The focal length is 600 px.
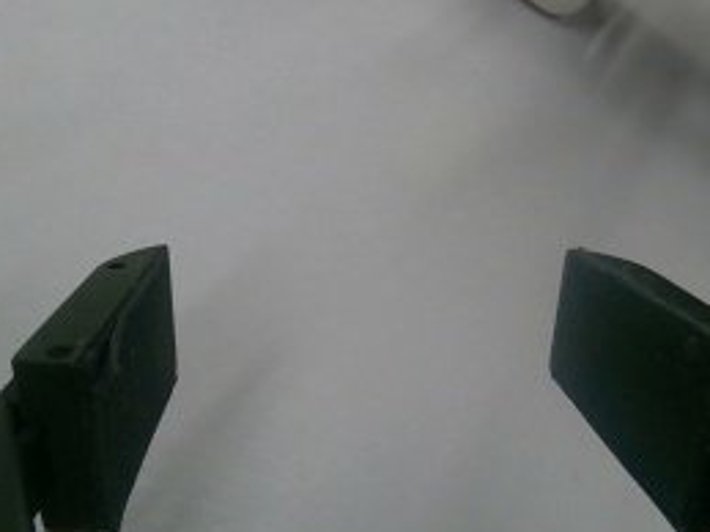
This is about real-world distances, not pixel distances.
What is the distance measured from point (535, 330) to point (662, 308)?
13.4 cm

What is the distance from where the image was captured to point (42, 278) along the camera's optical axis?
0.15 m

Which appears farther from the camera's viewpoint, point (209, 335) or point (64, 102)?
point (64, 102)

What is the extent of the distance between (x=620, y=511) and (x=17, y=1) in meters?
0.27

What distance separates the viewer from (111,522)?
7.1cm

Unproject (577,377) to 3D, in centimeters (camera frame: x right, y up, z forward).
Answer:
(3.7, -1.9, 10.4)

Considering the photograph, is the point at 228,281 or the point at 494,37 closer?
the point at 228,281

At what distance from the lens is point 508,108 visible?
0.28 meters

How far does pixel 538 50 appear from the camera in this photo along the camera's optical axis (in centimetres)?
32.1

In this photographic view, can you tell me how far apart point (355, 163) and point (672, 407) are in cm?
15.9

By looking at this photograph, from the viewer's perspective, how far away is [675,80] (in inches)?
14.26

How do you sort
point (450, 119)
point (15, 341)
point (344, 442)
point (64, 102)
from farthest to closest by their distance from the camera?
point (450, 119) → point (64, 102) → point (344, 442) → point (15, 341)

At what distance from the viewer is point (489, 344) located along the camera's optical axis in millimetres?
204

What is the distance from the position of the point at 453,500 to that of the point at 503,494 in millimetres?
17

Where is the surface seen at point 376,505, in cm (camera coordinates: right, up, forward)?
(0.6, -6.5, 15.9)

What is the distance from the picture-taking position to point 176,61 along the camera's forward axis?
0.22m

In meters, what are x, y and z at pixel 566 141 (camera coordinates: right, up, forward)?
(0.097, 0.058, 0.286)

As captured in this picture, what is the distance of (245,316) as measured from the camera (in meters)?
0.17

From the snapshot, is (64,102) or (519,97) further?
(519,97)

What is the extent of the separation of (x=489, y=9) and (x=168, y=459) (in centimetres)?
28.5

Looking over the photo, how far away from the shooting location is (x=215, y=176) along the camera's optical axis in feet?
0.64

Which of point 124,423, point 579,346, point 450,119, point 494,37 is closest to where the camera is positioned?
point 124,423

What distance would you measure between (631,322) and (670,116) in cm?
29.1
